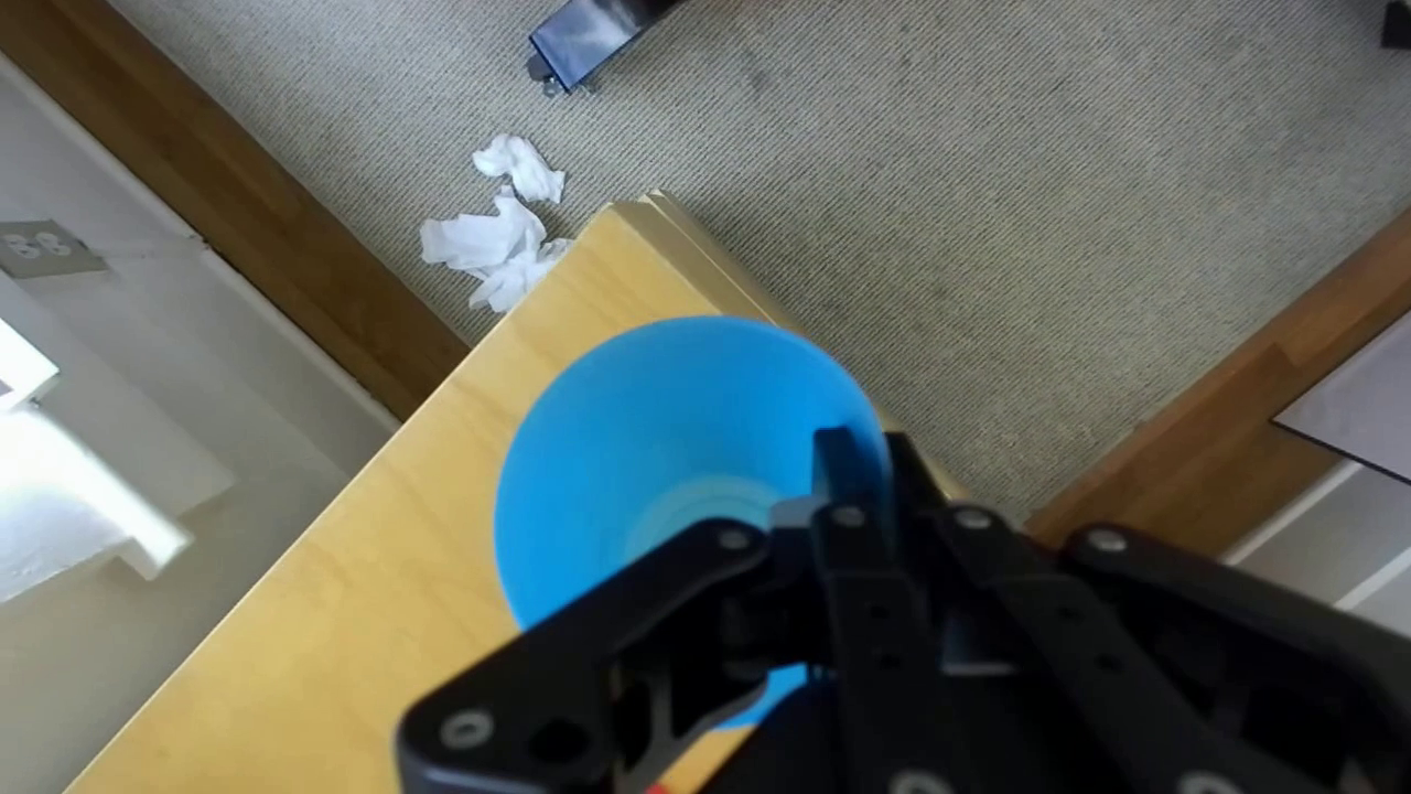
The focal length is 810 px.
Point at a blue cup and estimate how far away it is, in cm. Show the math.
Location: (664, 439)
Edges: (495, 510), (850, 377)
Size in pixels = sqrt((850 - 495)**2 + (510 - 377)**2) = 379 px
Actual size ~ 7.8 cm
Distance = focal length * actual size / size in pixels = 810 * 7.8 / 379 = 16.7 cm
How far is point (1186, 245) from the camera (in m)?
1.05
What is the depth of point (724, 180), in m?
1.03
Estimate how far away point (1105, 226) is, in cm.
104.5
